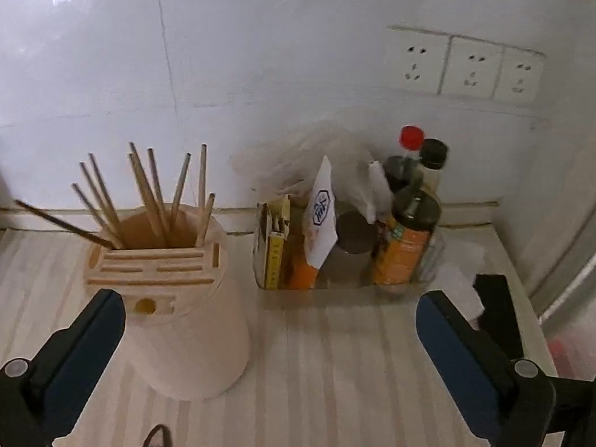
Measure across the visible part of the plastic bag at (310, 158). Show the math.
Real size ≈ 10.3 cm
Edges: (303, 198), (318, 122)
Size in the image = √((318 - 303)² + (198 - 122)²) = 77 px
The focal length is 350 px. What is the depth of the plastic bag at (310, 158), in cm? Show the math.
Depth = focal length × real size / size in the image = 350 × 10.3 / 77 = 46.8 cm
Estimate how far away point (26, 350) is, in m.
0.390
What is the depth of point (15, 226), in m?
0.572
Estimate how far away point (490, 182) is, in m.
0.523
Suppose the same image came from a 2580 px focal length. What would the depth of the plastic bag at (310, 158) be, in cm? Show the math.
Depth = focal length × real size / size in the image = 2580 × 10.3 / 77 = 345.1 cm
